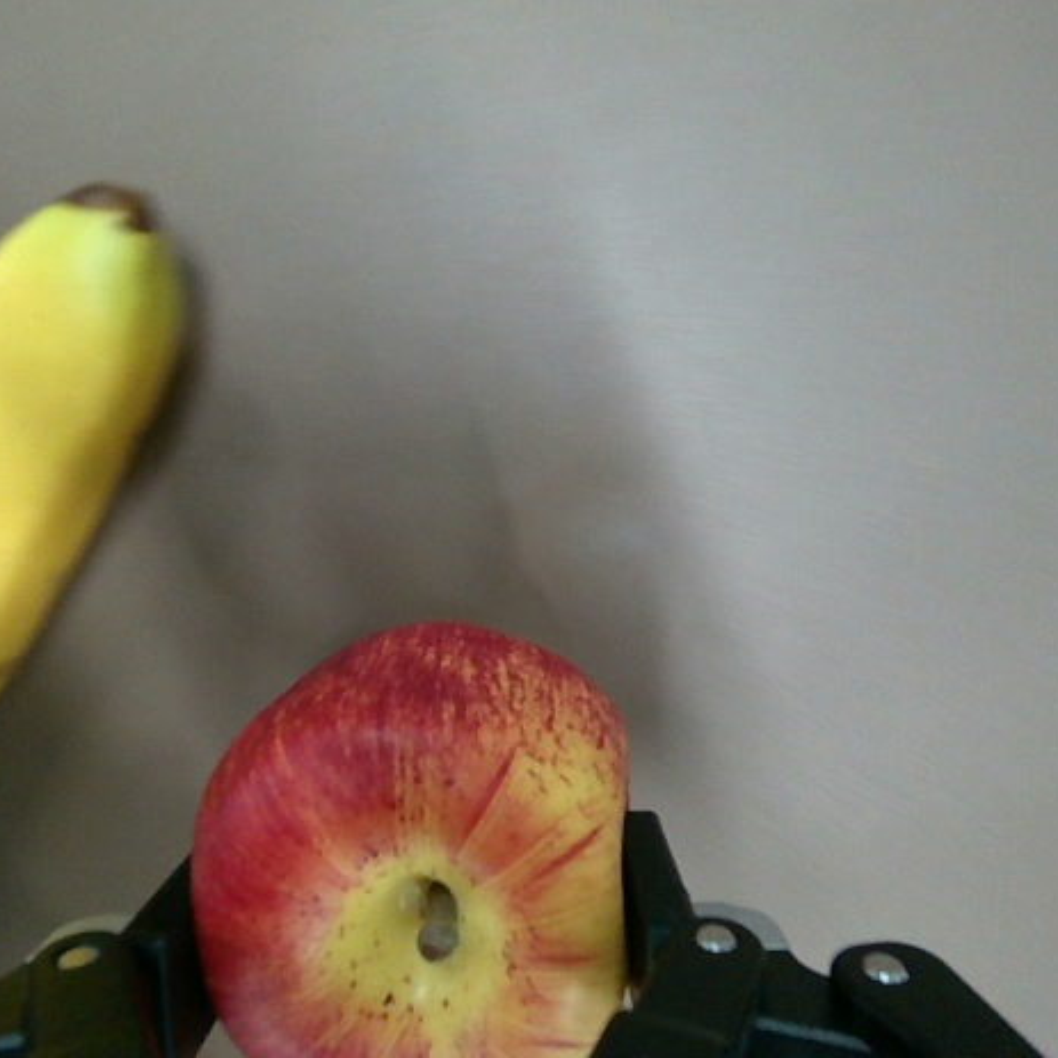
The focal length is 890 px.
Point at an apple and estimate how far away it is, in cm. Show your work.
Location: (407, 885)
Edge pixels: (195, 839), (620, 839)
Size in pixels = 620 - 195 = 425 px
True size ≈ 6.1 cm
Depth = focal length × true size / size in pixels = 890 × 6.1 / 425 = 12.8 cm
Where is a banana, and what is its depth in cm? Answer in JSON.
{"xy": [42, 378], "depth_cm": 16.1}
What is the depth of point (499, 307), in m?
0.193
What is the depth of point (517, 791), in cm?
11.8
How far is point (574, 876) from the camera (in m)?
0.118
